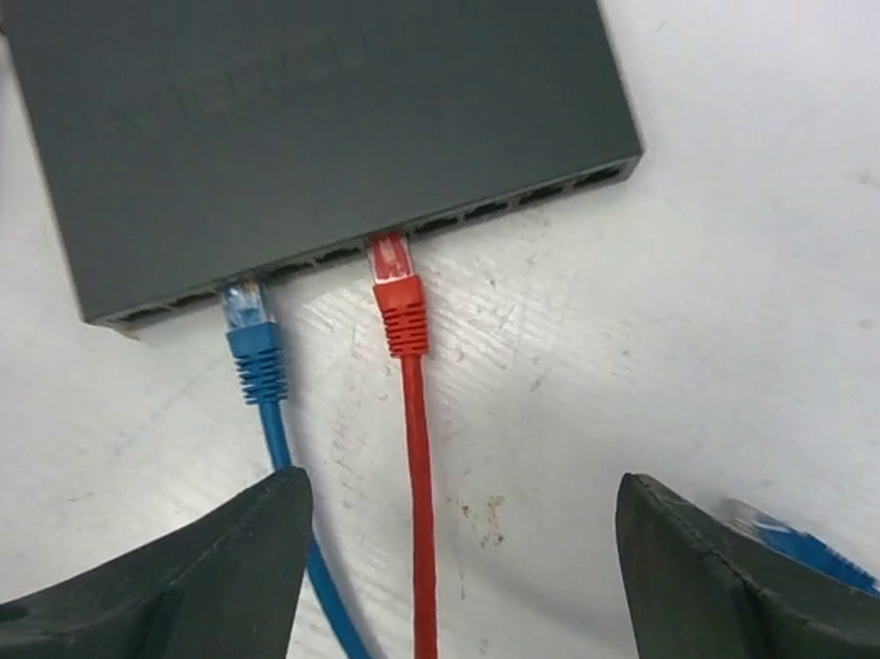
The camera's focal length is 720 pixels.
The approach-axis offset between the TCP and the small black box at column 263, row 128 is 4 in.
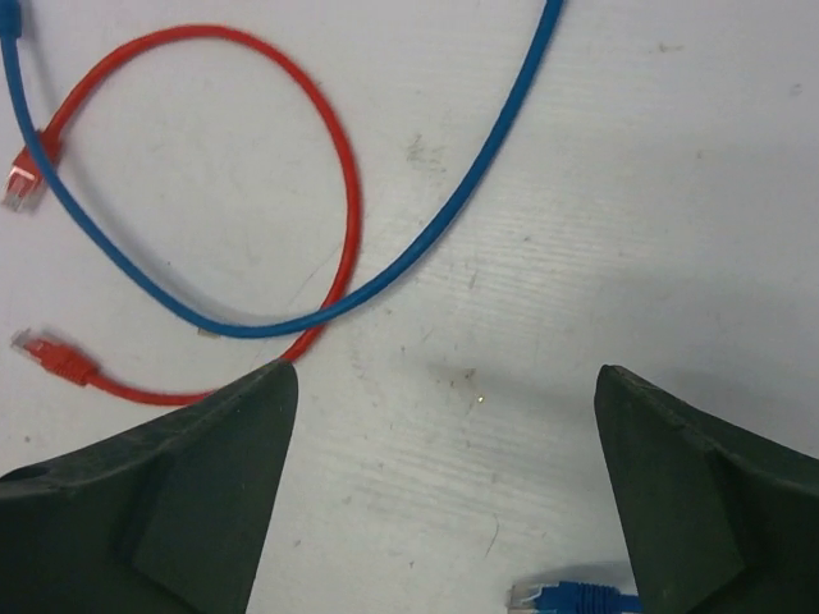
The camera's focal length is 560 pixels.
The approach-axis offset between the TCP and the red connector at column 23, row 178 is 6 in.
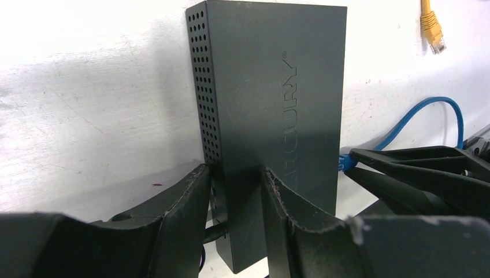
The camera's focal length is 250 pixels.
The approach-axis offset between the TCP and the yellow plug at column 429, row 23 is 7 in.
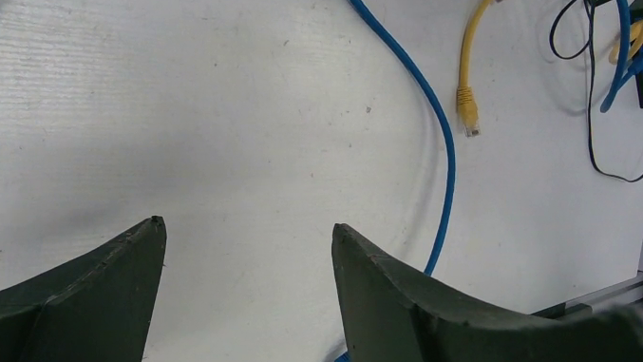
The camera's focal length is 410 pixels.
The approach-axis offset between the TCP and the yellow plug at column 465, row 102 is 8 in.
